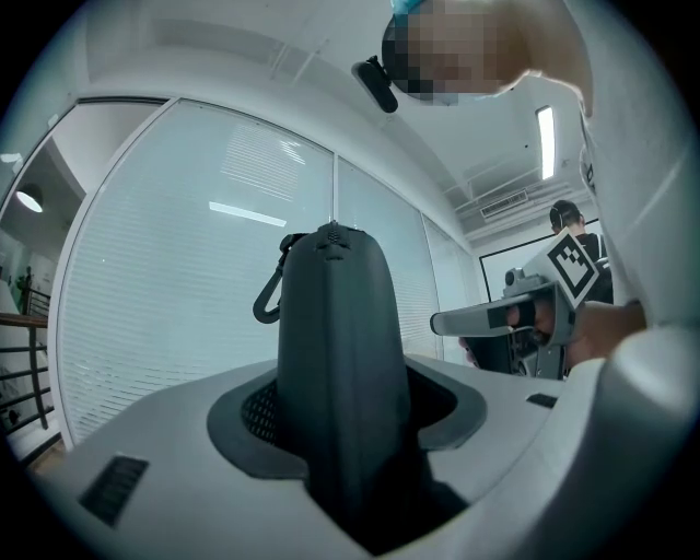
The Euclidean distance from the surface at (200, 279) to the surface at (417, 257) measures 4.6 feet.
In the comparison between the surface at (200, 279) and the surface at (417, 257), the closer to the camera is the surface at (200, 279).
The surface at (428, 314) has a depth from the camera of 4.1 feet.
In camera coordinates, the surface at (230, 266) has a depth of 1.6 feet.
